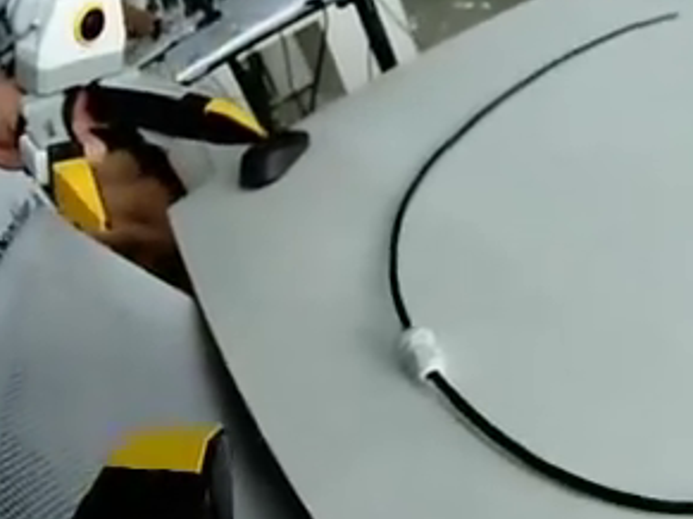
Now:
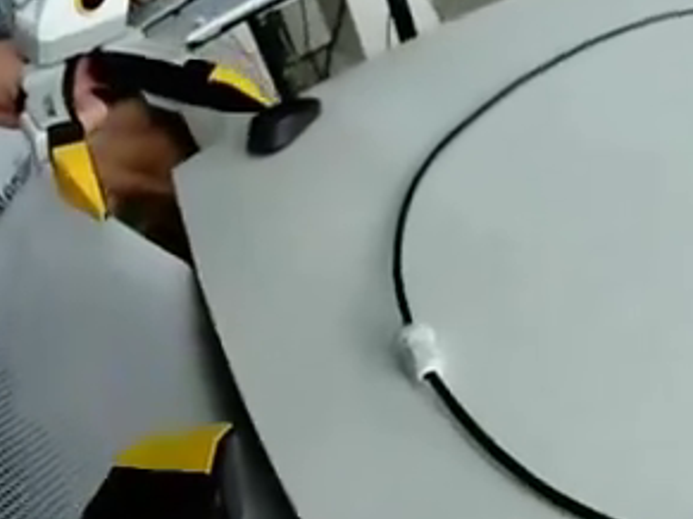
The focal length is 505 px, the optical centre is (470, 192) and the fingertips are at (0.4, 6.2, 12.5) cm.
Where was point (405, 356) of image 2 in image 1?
[407, 358]
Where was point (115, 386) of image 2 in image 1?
[126, 411]
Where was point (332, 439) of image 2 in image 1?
[342, 445]
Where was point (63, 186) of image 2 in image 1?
[65, 207]
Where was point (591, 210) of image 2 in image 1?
[579, 209]
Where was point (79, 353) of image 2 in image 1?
[90, 380]
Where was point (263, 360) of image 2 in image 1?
[269, 379]
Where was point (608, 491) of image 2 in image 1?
[609, 469]
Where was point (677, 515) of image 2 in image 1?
[678, 483]
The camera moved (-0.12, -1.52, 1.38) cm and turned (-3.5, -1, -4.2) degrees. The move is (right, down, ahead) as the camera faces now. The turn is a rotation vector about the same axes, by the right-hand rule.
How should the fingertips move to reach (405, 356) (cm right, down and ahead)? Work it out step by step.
In image 1: (407, 358)
Lens distortion: small
With the camera's turn undone = (407, 358) rotated by (3.5, 1, 4.2) degrees = (406, 320)
Disparity in y = 320 - 356 = -36 px
Pixels from centre = 320 - 192 = 128 px
Depth = (focal length · move down - pixels from centre · move ahead) / disparity = (505 · (-1.52) - 128 · 1.38) / (-36) = (-767.6 - 176.64) / (-36) = -944.24 / (-36) = 26.2 cm
Right of the camera ≈ -3.5 cm
Down from the camera ≈ 8.9 cm
From the fingertips = (right, down, depth) - fingertips = (-3.5, 8.9, 26.2) - (0.4, 6.2, 12.5) = (-3.9, 2.7, 13.7) cm
Between the fingers? no
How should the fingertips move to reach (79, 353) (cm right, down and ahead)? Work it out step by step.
In image 1: (90, 380)
Lens distortion: too large to triangulate
Depth ≈ 22.0 cm
Right of the camera ≈ -23.0 cm
Down from the camera ≈ 9.5 cm
From the fingertips = (right, down, depth) - fingertips = (-23.0, 9.5, 22.0) - (0.4, 6.2, 12.5) = (-23.4, 3.3, 9.5) cm
Between the fingers? no
